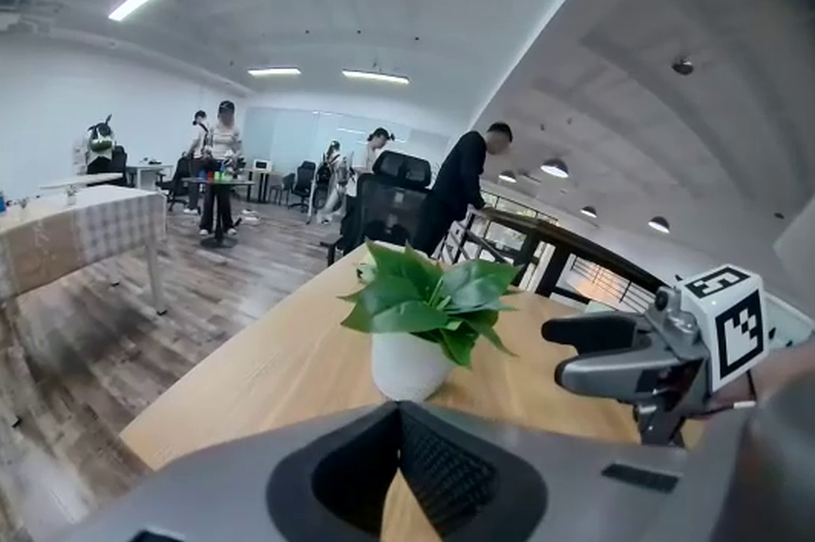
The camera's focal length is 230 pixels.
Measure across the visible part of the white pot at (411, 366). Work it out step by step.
Actual size ~ 8.0 cm
Edges: (373, 366), (452, 366)
Apparent size = 452 - 373 = 79 px
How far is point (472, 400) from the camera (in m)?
0.256
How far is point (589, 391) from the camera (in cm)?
12.7
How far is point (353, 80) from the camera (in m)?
4.106
